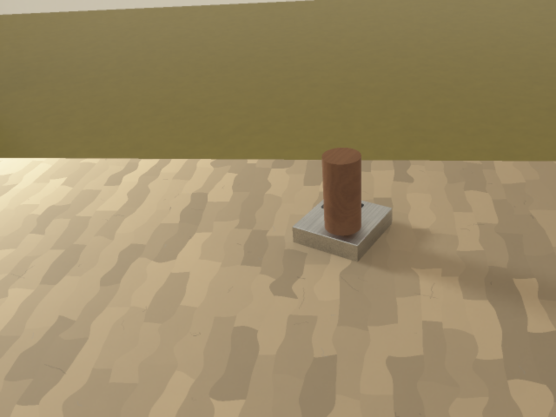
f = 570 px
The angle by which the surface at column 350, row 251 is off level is 90 degrees.
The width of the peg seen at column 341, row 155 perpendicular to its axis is 3 cm.
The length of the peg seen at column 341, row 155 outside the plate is 7 cm.
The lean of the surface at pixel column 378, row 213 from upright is 90 degrees.
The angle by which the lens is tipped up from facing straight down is 60 degrees.
